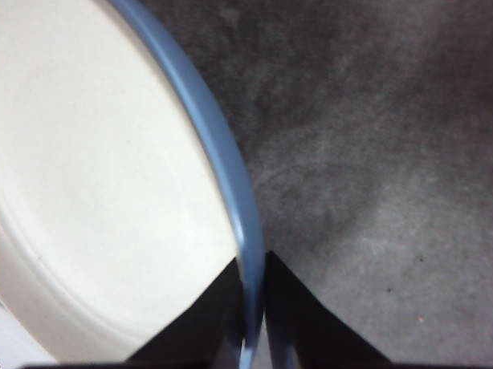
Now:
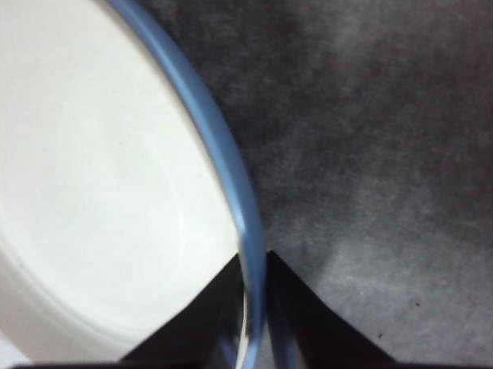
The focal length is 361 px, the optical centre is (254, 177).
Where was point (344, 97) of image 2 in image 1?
[369, 89]
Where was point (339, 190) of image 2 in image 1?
[360, 164]
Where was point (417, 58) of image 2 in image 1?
[426, 60]
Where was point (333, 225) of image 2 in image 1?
[354, 194]
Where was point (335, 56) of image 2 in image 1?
[363, 57]
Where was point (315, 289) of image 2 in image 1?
[335, 251]
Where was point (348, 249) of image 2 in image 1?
[365, 215]
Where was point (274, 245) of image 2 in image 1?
[302, 213]
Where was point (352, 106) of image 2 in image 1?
[375, 96]
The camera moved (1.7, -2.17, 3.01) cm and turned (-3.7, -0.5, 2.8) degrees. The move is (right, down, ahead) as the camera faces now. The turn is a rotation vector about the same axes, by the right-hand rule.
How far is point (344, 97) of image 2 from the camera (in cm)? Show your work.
Same point in image 1: (369, 89)
Lens distortion: small
Without the rotation = (369, 89) rotated by (3.7, 0.5, -2.8) degrees = (370, 58)
Shift in y = 58 - 97 = -39 px
Pixels from centre = 58 - 177 = -119 px
Depth = (focal length · move down - pixels from centre · move ahead) / shift = (361 · (-2.17) - (-119) · 3.01) / (-39) = (-783.37 - (-358.19)) / (-39) = -425.18 / (-39) = 10.9 cm
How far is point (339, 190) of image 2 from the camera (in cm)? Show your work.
Same point in image 1: (360, 164)
Lens distortion: small
Without the rotation = (360, 164) rotated by (3.7, 0.5, -2.8) degrees = (363, 135)
Shift in y = 135 - 190 = -55 px
Pixels from centre = 135 - 177 = -42 px
Depth = (focal length · move down - pixels from centre · move ahead) / shift = (361 · (-2.17) - (-42) · 3.01) / (-55) = (-783.37 - (-126.42)) / (-55) = -656.95 / (-55) = 11.9 cm
